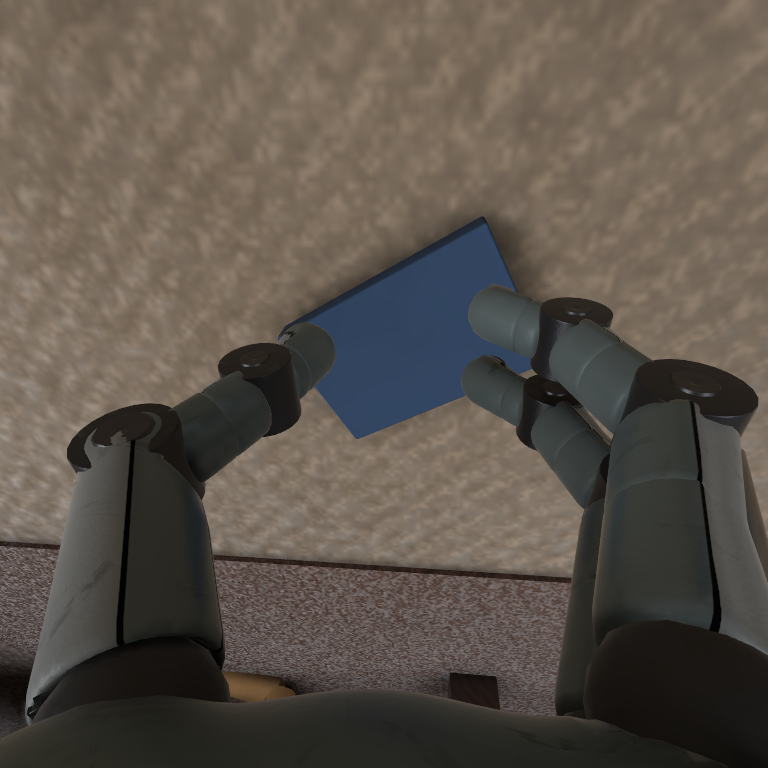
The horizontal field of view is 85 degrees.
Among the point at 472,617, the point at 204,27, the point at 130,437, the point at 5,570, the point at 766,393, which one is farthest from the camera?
the point at 5,570

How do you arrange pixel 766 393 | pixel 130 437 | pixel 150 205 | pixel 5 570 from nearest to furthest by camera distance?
pixel 130 437, pixel 150 205, pixel 766 393, pixel 5 570

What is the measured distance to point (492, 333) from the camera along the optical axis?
111 mm

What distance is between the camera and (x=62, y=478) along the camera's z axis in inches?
16.11

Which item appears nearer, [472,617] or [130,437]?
[130,437]

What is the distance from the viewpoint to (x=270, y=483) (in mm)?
386

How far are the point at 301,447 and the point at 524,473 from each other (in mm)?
191

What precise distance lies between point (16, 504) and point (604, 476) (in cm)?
57.2

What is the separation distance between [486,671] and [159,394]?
521 mm

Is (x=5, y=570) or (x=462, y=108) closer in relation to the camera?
(x=462, y=108)

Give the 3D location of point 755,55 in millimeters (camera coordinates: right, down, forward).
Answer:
(173, -153, 193)

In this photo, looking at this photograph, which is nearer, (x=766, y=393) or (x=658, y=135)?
(x=658, y=135)

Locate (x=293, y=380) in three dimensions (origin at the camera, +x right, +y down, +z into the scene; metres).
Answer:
(-0.024, -0.001, 0.108)

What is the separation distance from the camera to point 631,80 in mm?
202

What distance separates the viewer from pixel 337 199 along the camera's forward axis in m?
0.24

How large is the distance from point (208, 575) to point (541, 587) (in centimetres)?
44.5

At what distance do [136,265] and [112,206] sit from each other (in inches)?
1.46

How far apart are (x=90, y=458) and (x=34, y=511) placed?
50.4 cm

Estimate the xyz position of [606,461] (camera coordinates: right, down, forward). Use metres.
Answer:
(0.047, 0.016, 0.088)

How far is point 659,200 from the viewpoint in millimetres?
229

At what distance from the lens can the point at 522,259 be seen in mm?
253

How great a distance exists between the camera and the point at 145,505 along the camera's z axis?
66 mm

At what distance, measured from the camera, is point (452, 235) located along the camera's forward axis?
241 mm
